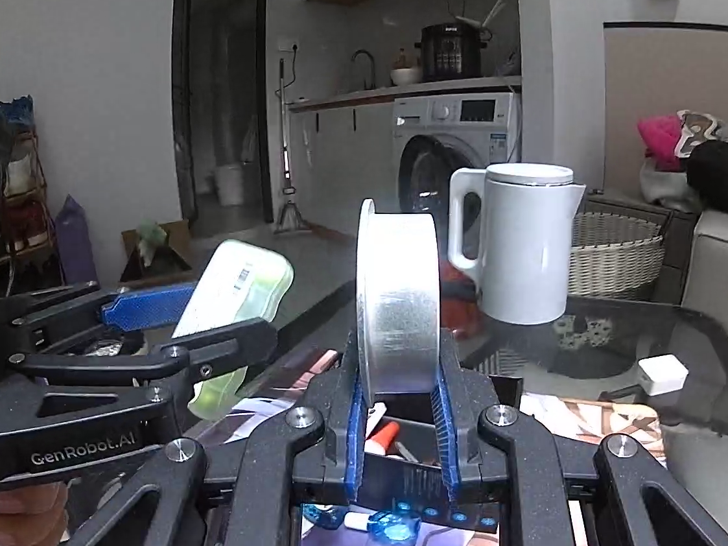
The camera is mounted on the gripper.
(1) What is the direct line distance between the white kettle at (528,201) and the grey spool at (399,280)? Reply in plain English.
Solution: About 45.3 cm, straight-line.
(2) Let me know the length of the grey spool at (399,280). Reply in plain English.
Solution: around 4.7 cm
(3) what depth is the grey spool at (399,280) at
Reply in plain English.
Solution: Maybe 9.6 cm.
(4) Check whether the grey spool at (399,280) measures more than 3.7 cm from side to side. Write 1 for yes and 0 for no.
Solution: 0
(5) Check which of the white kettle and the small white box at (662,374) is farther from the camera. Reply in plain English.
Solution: The white kettle is deeper.
